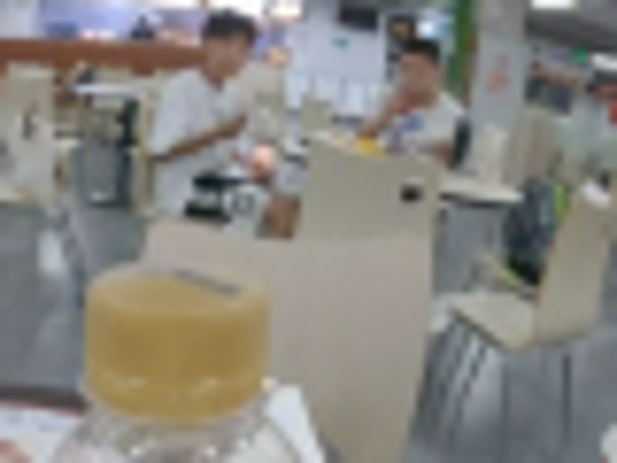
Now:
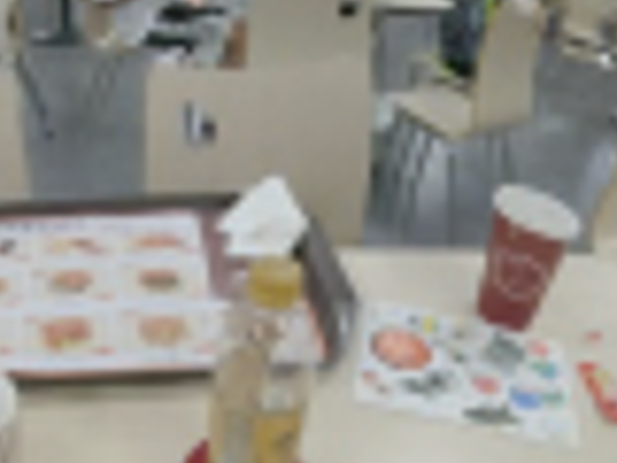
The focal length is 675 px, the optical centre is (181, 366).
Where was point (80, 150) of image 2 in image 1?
hidden
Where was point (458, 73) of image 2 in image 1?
[522, 275]
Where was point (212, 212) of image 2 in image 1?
hidden
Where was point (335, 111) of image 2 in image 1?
[384, 305]
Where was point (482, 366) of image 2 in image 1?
out of view
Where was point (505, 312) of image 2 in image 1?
out of view
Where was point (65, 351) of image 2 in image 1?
out of view
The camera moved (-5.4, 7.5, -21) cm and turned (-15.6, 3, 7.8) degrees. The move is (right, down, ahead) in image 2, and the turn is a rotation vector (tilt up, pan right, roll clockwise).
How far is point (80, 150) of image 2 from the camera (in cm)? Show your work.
In image 1: hidden, so can't triangulate
Estimated depth ≈ 280.2 cm
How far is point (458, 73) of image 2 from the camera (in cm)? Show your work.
In image 1: (522, 275)
Lens distortion: too large to triangulate
Estimated depth ≈ 228.4 cm
